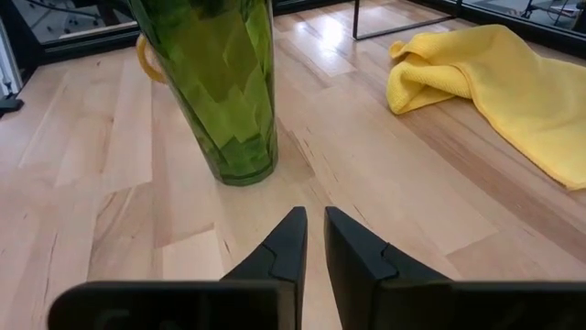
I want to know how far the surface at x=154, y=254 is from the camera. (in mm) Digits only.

215

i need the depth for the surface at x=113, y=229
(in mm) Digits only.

235

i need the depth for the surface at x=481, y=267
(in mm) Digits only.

188

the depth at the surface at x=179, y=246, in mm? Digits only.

219

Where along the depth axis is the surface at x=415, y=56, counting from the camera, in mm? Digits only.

343

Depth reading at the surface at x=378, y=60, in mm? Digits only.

419

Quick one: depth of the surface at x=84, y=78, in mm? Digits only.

464

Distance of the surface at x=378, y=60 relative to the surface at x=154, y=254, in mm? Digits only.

370

